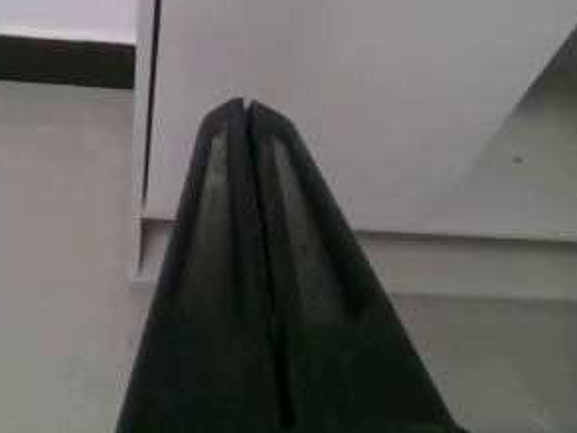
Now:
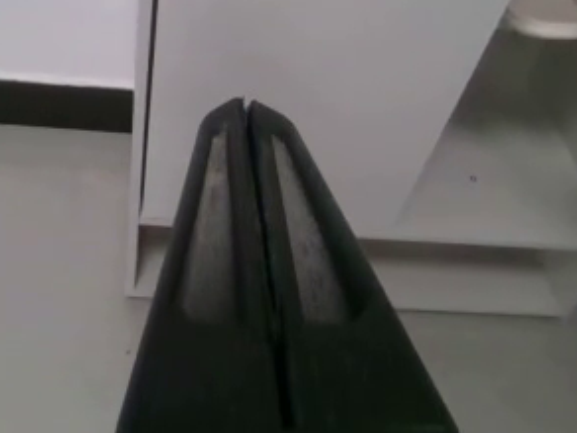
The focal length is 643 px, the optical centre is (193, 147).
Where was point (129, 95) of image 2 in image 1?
[131, 55]
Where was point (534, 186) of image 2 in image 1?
out of view
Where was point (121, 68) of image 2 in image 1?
[124, 24]
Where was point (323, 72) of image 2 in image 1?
[365, 66]
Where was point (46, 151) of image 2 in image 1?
[41, 113]
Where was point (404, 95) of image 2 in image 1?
[459, 92]
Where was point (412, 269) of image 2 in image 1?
[440, 252]
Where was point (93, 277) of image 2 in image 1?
[94, 260]
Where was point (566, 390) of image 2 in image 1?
out of view
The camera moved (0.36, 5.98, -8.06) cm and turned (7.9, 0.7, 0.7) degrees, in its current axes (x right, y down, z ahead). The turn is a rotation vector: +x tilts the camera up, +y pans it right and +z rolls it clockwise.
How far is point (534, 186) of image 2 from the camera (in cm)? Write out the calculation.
In image 1: out of view, so can't triangulate
Depth by eye ≈ 68.2 cm
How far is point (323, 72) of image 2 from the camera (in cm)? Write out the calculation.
In image 1: (365, 66)
Lens distortion: small
With the camera's turn undone = (365, 66) rotated by (-7.9, -0.7, -0.7) degrees = (355, 153)
Parallax in y = 153 − 72 = 81 px
Pixels from centre = 153 − 147 = 6 px
Depth = (focal length × move down − pixels from centre × move ahead) ÷ parallax = (643 × 5.98 − 6 × (-8.06)) ÷ 81 = (3845.14 − (-48.36)) ÷ 81 = 3893.5 ÷ 81 = 48.1 cm
